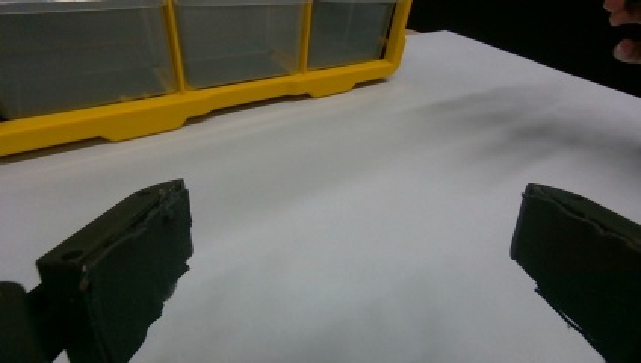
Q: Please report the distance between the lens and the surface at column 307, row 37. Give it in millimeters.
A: 311 mm
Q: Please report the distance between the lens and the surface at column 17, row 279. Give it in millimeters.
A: 159 mm
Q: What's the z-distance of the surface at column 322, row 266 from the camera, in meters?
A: 0.187 m
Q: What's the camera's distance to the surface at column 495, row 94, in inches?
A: 16.4 in
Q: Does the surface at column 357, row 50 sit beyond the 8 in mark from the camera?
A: yes
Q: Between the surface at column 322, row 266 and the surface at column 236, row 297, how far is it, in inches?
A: 1.9 in
